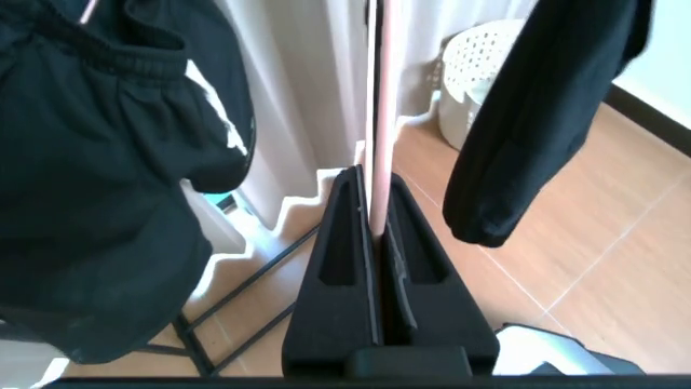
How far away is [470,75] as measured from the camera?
1378mm

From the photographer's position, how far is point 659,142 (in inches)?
50.52

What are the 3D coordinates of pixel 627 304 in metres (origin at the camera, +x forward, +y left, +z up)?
(1.045, -0.849, -0.333)

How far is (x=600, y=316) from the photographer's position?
3.403 ft

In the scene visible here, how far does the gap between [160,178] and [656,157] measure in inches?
62.63

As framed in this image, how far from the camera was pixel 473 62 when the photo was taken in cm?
132.9

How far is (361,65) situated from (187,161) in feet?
2.463

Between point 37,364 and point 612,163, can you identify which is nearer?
point 37,364

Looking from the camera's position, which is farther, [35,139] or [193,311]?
[193,311]

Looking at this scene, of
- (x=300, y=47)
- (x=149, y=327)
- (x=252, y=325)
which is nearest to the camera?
(x=149, y=327)

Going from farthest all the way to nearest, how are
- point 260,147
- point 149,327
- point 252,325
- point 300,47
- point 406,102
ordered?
1. point 406,102
2. point 252,325
3. point 260,147
4. point 300,47
5. point 149,327

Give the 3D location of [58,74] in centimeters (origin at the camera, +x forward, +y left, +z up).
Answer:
(28.4, 23.3, 9.7)

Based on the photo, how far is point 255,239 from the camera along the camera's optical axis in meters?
1.272

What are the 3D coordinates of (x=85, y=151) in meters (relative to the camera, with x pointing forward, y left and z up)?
(0.310, 0.230, 0.037)

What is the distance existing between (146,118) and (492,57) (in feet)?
4.310

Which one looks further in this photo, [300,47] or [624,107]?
[624,107]

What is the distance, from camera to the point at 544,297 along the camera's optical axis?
42.31 inches

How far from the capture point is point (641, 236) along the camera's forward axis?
1.134m

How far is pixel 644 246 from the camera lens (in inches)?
43.96

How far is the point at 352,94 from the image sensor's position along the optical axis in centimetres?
113.8

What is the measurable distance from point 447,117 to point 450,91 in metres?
0.154

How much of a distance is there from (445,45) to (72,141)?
1143 millimetres

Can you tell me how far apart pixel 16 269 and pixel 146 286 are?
15.3cm
